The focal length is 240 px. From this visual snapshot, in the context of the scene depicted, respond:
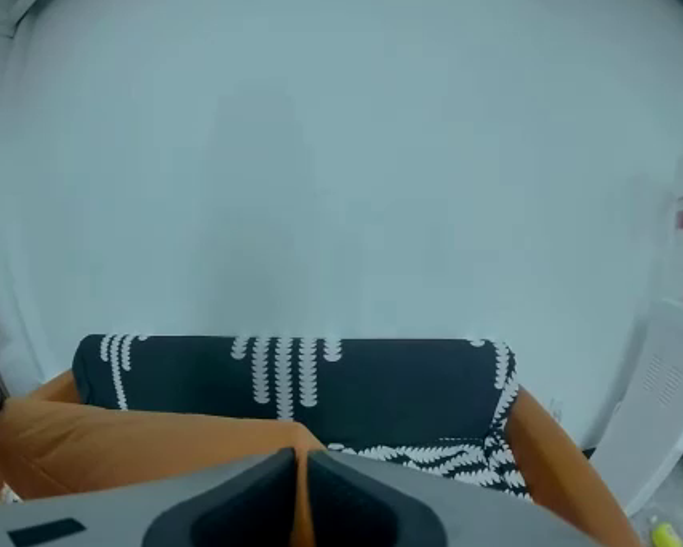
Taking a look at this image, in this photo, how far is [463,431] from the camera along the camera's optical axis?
1.847ft

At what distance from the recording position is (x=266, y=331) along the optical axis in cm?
65.4

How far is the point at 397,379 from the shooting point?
1.944 feet

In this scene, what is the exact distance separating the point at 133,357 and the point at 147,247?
0.389m

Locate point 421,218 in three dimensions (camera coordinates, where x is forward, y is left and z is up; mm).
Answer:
(611, -198, 139)

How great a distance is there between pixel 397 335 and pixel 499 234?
0.383 meters

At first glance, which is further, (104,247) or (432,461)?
(104,247)

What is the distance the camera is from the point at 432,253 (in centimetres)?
62.1

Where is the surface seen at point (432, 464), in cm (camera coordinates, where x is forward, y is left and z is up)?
(49.7, -25.7, -47.3)

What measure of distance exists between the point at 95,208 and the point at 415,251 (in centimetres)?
104.9

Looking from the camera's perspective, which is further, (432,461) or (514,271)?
(514,271)

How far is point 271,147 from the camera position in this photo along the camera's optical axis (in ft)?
1.937

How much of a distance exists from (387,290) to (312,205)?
11.24 inches

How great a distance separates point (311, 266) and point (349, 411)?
399mm

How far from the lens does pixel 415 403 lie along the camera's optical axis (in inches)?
22.78

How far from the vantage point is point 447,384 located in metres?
0.591

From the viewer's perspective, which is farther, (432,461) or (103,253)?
(103,253)

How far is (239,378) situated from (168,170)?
64.6 centimetres

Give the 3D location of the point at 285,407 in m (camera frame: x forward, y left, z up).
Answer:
(0.579, 0.146, -0.361)

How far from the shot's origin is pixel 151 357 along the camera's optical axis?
61.3 centimetres

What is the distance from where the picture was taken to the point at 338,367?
1.964ft
